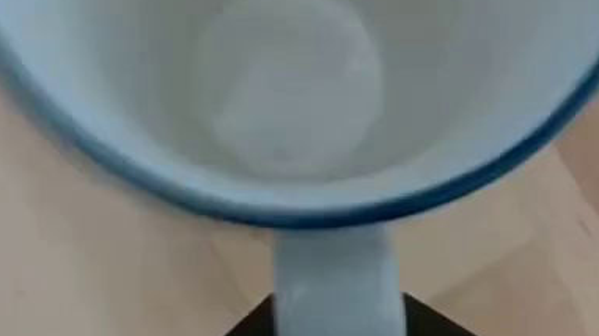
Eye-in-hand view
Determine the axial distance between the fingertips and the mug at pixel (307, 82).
About 2.8 inches.
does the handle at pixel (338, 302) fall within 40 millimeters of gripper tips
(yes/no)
Yes.
